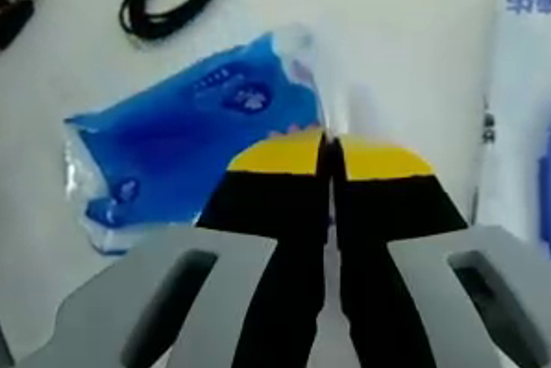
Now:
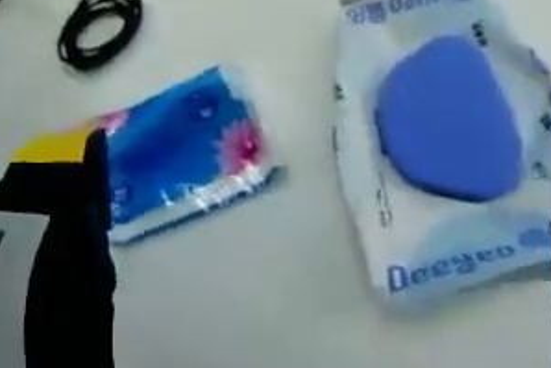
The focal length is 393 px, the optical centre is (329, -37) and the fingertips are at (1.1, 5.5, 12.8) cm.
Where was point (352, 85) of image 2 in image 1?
[509, 114]
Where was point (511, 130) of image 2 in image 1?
out of view
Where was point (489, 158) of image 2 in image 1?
out of view
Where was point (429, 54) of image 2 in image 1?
out of view
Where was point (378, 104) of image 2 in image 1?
[545, 150]
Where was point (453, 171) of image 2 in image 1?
out of view
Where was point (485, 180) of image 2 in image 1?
out of view
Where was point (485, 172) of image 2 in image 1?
out of view
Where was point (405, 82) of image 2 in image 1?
out of view
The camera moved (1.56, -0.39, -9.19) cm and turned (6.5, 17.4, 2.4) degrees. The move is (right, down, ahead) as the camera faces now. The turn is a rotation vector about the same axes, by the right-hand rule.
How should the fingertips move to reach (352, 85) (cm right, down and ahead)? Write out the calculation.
Match in image 1: (509, 114)
Lens distortion: too large to triangulate
Estimated depth ≈ 22.6 cm
Right of the camera ≈ 1.3 cm
Down from the camera ≈ 7.3 cm
Offset = (right, down, depth) − fingertips = (1.3, 7.3, 22.6) − (1.1, 5.5, 12.8) = (0.2, 1.8, 9.8) cm
Would closing now pinch that exact spot? no
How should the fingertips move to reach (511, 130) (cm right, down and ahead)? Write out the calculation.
Match in image 1: out of view, so can't triangulate
Estimated depth ≈ 17.6 cm
Right of the camera ≈ 9.5 cm
Down from the camera ≈ 8.8 cm
Offset = (right, down, depth) − fingertips = (9.5, 8.8, 17.6) − (1.1, 5.5, 12.8) = (8.4, 3.3, 4.8) cm
Would closing now pinch that exact spot? no
